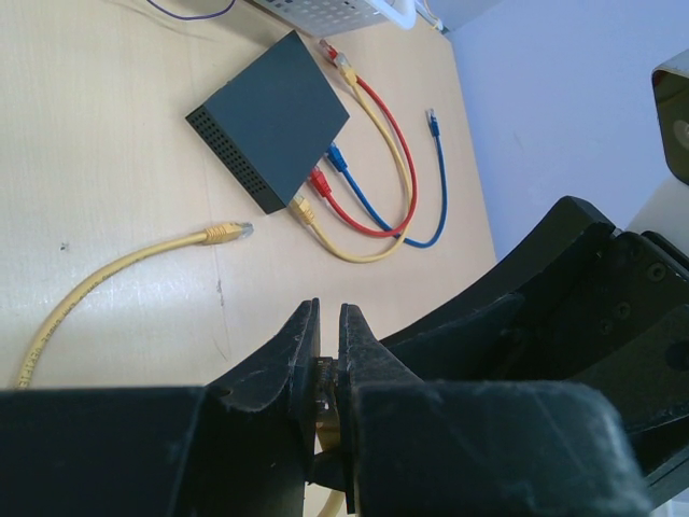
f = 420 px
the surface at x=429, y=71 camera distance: 27.8 inches
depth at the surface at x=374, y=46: 22.5 inches
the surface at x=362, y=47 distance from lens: 21.5 inches
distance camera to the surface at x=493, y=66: 30.8 inches
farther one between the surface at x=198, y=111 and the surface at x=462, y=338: the surface at x=198, y=111
